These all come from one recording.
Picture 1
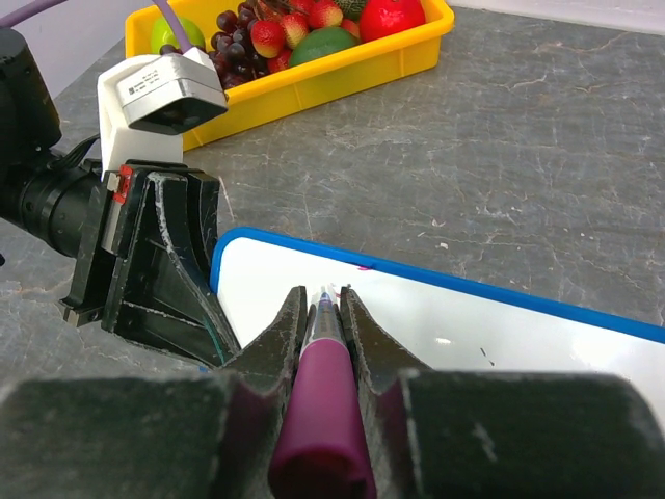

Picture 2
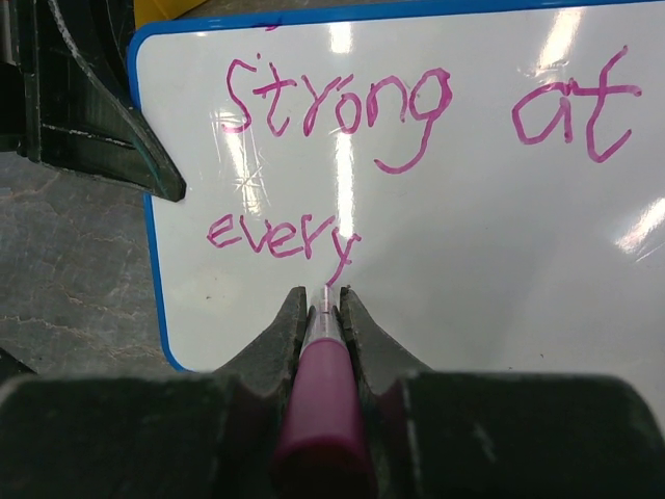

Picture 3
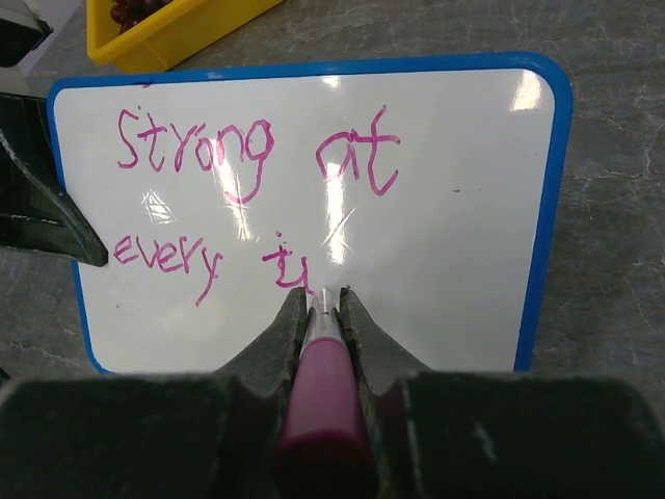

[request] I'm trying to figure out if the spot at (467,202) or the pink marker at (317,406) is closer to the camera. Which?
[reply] pink marker at (317,406)
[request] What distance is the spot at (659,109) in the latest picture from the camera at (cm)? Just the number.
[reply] 26.9
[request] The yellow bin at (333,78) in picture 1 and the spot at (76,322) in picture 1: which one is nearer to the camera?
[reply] spot at (76,322) in picture 1
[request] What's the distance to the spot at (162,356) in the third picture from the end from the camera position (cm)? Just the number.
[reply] 35.8
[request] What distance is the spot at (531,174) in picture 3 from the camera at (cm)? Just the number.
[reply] 16.4
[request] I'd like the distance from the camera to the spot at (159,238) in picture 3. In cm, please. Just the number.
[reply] 25.1
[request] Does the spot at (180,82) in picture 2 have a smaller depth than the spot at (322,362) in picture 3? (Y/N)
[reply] N
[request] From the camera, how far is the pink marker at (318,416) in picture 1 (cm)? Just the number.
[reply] 6.5
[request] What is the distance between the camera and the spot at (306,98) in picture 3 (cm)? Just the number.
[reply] 19.2
